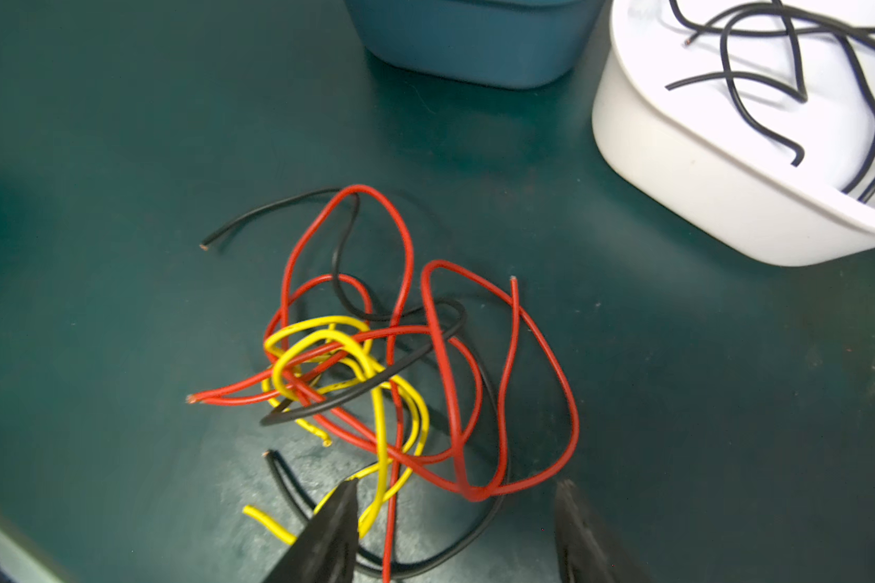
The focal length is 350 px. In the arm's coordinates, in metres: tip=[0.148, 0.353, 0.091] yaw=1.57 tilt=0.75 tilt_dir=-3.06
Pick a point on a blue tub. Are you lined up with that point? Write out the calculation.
Blue tub: at (510, 42)
Going straight down, the gripper lands at: (464, 458)
Error right in the image ≈ 0.026 m
Error up in the image ≈ 0.184 m
Image right, in the arm's axes = (cos(yaw), sin(yaw)) = (cos(1.57), sin(1.57)) = (0.001, 1.000)
Image up, in the arm's axes = (-sin(yaw), cos(yaw)) = (-1.000, 0.001)
Move = error right × image right + error up × image up = 0.026 × (0.001, 1.000) + 0.184 × (-1.000, 0.001) = (-0.184, 0.026) m
Target = tip + move = (0.148, 0.353) + (-0.184, 0.026) = (-0.036, 0.379) m
Distance to move = √((-0.184)² + 0.026²) = 0.186 m
Lined up (within 0.02 m)? 0.186 ≥ 0.02, so no
